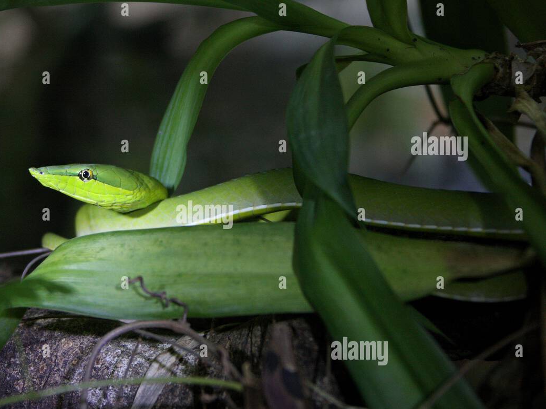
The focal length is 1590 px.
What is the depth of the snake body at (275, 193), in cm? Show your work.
Edges: (75, 199), (500, 202)
True size ≈ 13.8 cm
Size in the image = sqrt((500 - 75)^2 + (202 - 199)^2) = 425 px
Distance from the camera = focal length * true size / size in the image = 1590 * 13.8 / 425 = 51.6 cm
